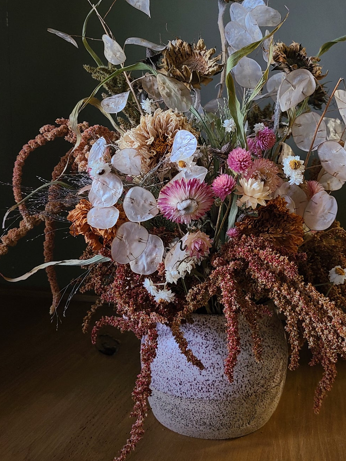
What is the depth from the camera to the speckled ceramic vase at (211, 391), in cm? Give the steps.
Edge pixels: (151, 376), (285, 376)
Real span across the line of sight: about 21.6 cm
Span in the image = 285 - 151 = 134 px
Focal length: about 480 px
Depth = focal length * real span / span in the image = 480 * 21.6 / 134 = 77.4 cm
